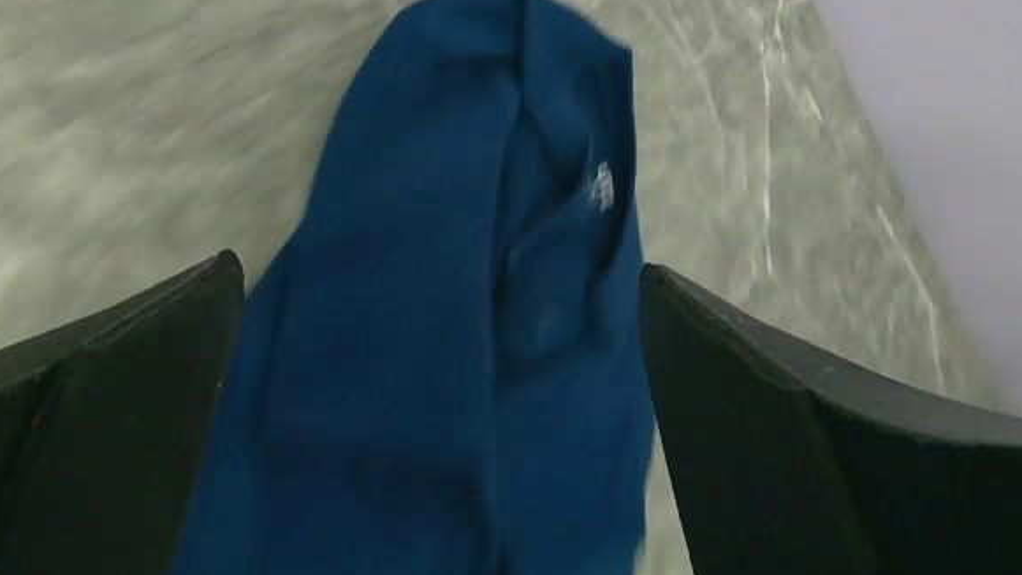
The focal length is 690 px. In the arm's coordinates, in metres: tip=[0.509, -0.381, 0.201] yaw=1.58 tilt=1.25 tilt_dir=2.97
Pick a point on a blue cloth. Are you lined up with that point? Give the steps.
Blue cloth: at (430, 443)
Where the gripper would land if it went straight down: (264, 343)
Error right in the picture ≈ 0.068 m
Error up in the picture ≈ -0.039 m
Picture right, in the arm's axes = (cos(yaw), sin(yaw)) = (cos(1.58), sin(1.58)) = (-0.009, 1.000)
Picture up, in the arm's axes = (-sin(yaw), cos(yaw)) = (-1.000, -0.009)
Move = error right × picture right + error up × picture up = 0.068 × (-0.009, 1.000) + (-0.039) × (-1.000, -0.009) = (0.038, 0.068) m
Goal = tip + move = (0.509, -0.381) + (0.038, 0.068) = (0.547, -0.313) m
Length of the move = √(0.038² + 0.068²) = 0.078 m
Lined up (within 0.02 m)? 0.078 ≥ 0.02, so no
